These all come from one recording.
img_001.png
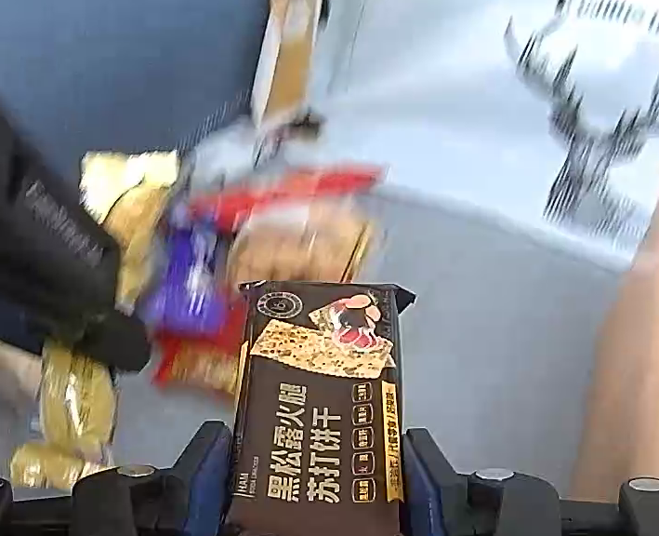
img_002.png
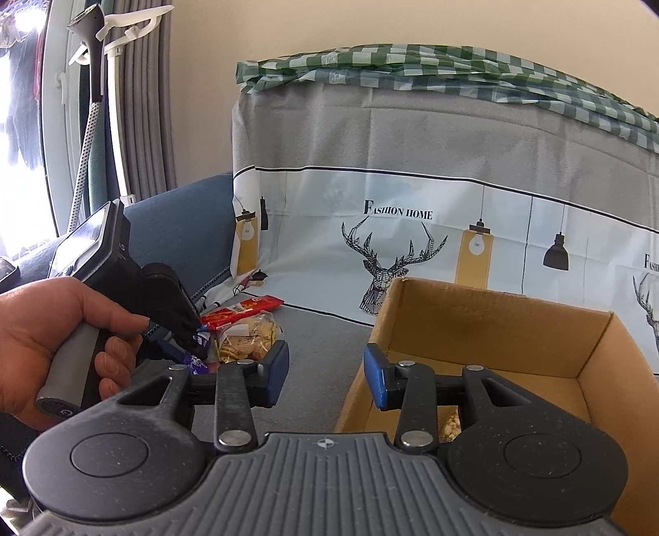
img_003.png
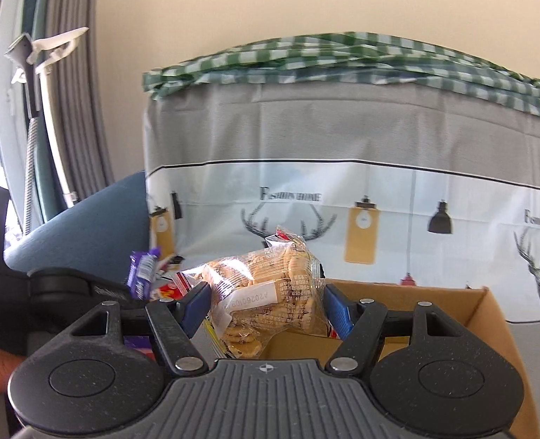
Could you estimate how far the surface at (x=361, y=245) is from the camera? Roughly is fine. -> around 19 inches
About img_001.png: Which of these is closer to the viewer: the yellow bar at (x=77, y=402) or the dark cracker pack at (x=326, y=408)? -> the dark cracker pack
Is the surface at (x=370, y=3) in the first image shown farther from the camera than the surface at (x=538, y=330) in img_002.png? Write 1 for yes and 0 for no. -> 1
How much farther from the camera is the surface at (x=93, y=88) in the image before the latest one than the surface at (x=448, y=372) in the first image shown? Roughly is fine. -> 5 inches
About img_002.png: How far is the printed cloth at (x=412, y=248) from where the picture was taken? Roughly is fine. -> around 20 inches
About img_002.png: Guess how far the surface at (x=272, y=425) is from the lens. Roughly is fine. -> around 11 inches
